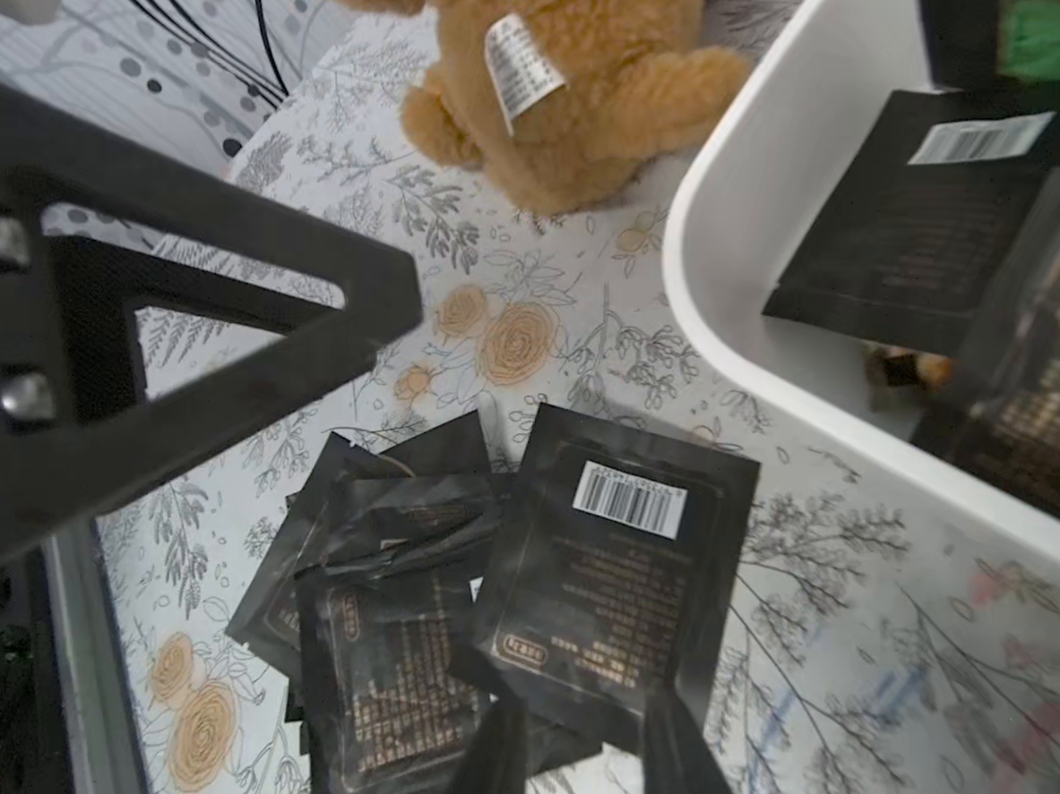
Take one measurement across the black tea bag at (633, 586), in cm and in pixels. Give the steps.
True size ≈ 7.7 cm
Edges: (496, 543), (724, 616)
Apparent size = √((724 - 496)² + (616 - 543)²) = 239 px
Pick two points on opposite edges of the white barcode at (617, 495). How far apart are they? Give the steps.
True size ≈ 3.5 cm
Edges: (579, 484), (681, 515)
Apparent size = √((681 - 579)² + (515 - 484)²) = 107 px
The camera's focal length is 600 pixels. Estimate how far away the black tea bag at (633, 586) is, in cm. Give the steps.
Depth = focal length · true size / apparent size = 600 · 7.7 / 239 = 19.3 cm
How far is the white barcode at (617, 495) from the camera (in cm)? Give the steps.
Depth = focal length · true size / apparent size = 600 · 3.5 / 107 = 19.6 cm
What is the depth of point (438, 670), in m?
0.193
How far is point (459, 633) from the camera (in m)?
0.197
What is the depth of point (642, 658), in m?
0.182
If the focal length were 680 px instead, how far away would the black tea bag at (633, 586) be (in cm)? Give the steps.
Depth = focal length · true size / apparent size = 680 · 7.7 / 239 = 21.9 cm
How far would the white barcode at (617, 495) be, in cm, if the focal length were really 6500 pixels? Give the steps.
Depth = focal length · true size / apparent size = 6500 · 3.5 / 107 = 212.6 cm
